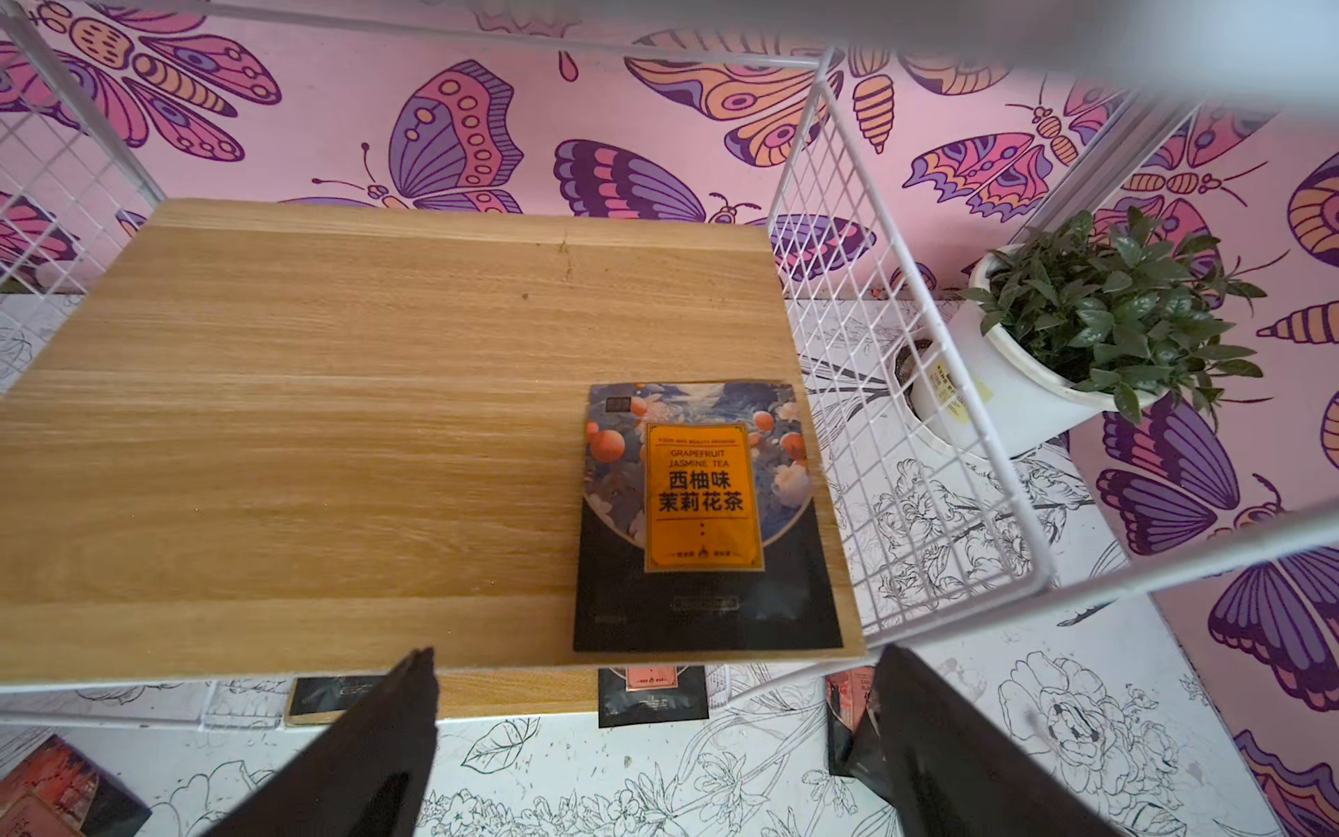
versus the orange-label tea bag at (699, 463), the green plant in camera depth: farther
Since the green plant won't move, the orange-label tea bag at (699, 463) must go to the right in the image to meet it.
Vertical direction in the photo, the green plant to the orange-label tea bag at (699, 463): down.
